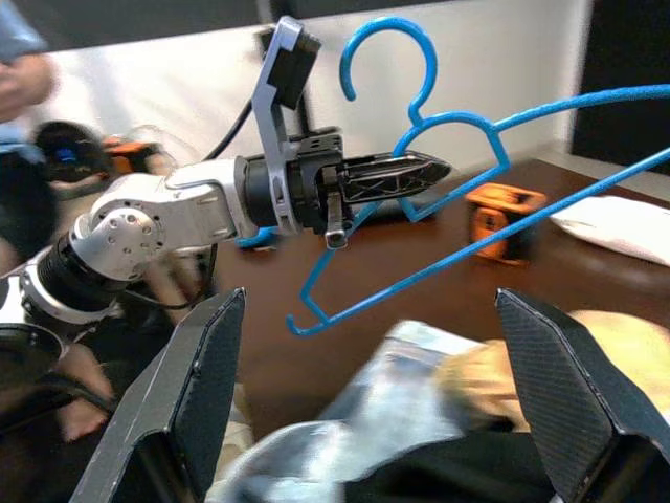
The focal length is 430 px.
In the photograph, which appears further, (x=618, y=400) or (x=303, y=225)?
(x=303, y=225)

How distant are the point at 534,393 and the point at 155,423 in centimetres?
7.6

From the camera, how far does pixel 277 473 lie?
0.842 ft

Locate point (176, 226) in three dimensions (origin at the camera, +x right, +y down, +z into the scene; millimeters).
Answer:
(-102, -12, 275)

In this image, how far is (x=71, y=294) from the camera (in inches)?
11.28

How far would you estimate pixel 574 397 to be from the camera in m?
0.076

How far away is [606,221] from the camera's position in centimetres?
50.8

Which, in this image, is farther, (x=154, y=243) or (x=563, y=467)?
(x=154, y=243)

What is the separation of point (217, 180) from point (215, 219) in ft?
0.084

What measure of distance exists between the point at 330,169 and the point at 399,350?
19.6 centimetres

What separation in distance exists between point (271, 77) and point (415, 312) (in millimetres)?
282

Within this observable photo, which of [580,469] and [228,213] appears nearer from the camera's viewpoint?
[580,469]

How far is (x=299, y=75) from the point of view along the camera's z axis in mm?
249

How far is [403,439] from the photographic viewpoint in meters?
0.283

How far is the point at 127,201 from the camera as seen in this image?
265mm

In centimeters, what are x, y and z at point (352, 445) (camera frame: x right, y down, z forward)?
(1.3, 13.0, 27.1)

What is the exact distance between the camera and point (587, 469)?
0.072m
